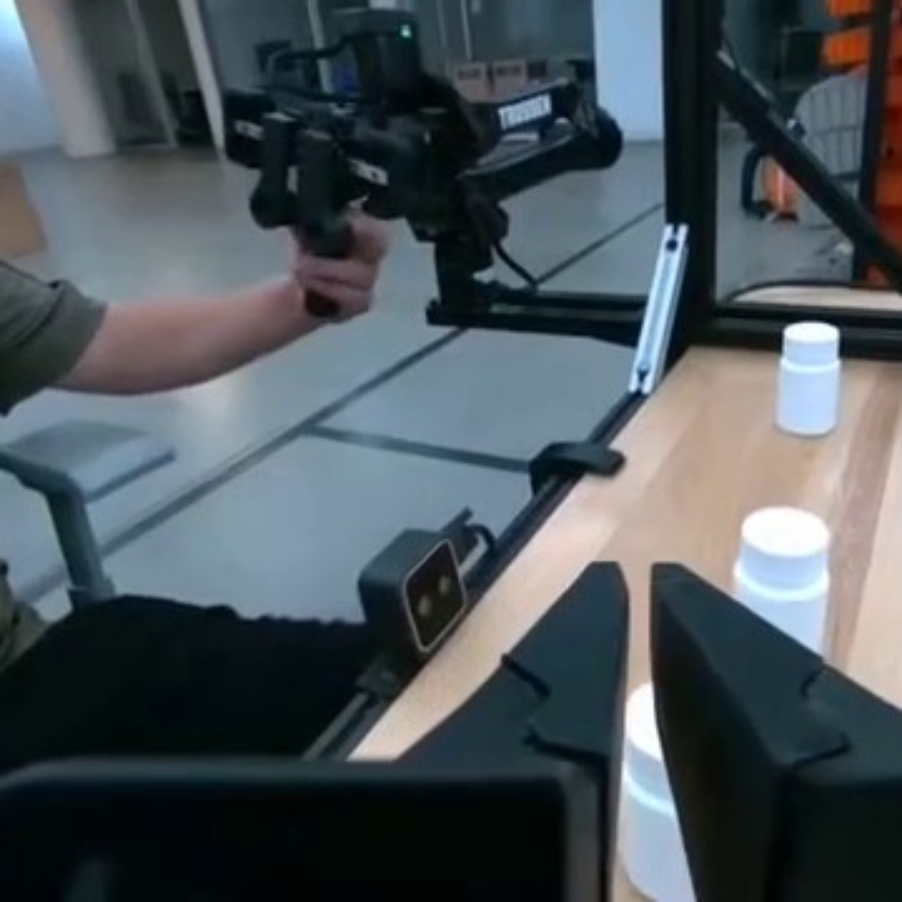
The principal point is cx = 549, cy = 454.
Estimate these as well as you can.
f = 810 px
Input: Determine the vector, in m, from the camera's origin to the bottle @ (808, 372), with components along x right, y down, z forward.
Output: (0.170, -0.056, 0.535)
